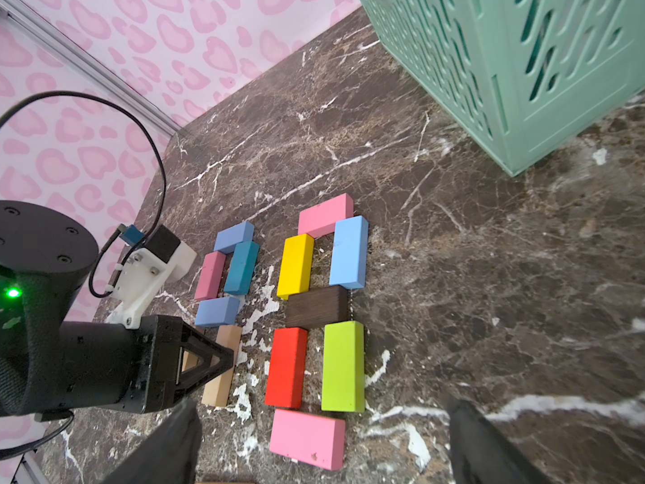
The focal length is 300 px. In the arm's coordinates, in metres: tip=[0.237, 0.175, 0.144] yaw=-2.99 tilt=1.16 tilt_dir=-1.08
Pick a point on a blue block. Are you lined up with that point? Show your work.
Blue block: pixel (235, 236)
Going straight down, the gripper lands at: (453, 439)
Error right in the image ≈ -0.223 m
Error up in the image ≈ 0.216 m
Image right, in the arm's axes = (cos(yaw), sin(yaw)) = (cos(-2.99), sin(-2.99)) = (-0.989, -0.151)
Image up, in the arm's axes = (-sin(yaw), cos(yaw)) = (0.151, -0.989)
Move = error right · image right + error up · image up = -0.223 · (-0.989, -0.151) + 0.216 · (0.151, -0.989) = (0.253, -0.180) m
New position = tip + move = (0.237, 0.175) + (0.253, -0.180) = (0.490, -0.005) m
Length of the move = √(0.253² + (-0.180)²) = 0.310 m
Lined up (within 0.02 m)? 0.310 ≥ 0.02, so no
